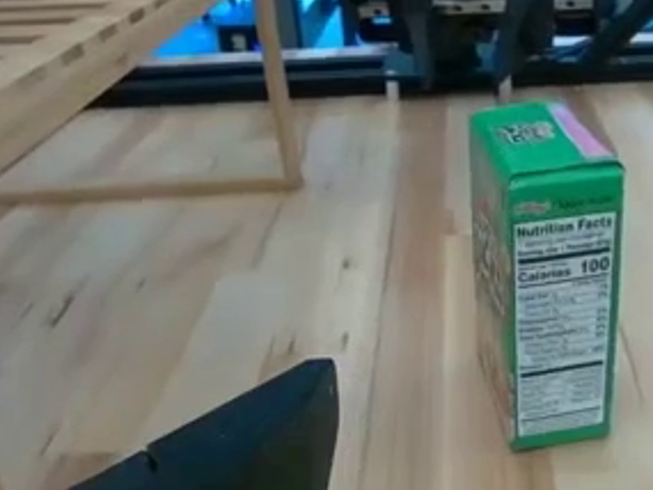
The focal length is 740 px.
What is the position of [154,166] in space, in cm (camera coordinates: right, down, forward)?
(-13.9, -6.6, 66.4)

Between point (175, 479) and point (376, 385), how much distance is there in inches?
12.07

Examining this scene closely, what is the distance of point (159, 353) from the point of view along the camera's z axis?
16.86 inches

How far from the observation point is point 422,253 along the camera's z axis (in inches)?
19.18

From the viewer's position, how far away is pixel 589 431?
0.31 metres

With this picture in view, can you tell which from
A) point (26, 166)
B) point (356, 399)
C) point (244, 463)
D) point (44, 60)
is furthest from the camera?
point (26, 166)

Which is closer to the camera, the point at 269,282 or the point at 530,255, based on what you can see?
the point at 530,255

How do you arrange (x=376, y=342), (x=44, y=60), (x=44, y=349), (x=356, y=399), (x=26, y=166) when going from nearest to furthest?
(x=44, y=60) → (x=356, y=399) → (x=376, y=342) → (x=44, y=349) → (x=26, y=166)

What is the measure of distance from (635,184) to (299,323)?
28.0 centimetres

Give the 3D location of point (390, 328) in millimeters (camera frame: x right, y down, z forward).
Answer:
(37, 47, 417)

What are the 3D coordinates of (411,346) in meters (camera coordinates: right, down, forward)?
(0.046, 0.055, 0.397)

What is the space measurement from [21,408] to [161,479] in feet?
1.18

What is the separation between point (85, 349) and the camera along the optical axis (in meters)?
0.44

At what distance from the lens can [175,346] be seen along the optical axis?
43.3 cm

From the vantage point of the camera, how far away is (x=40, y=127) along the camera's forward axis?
0.783ft

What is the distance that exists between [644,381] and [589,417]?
57mm

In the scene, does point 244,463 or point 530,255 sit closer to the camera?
point 244,463

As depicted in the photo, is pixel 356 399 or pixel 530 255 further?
pixel 356 399

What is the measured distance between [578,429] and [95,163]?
50.6 cm

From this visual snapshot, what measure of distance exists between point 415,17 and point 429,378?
291mm

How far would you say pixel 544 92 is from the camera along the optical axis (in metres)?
0.73

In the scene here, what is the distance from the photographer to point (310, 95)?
811 millimetres

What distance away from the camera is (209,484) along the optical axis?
0.07m
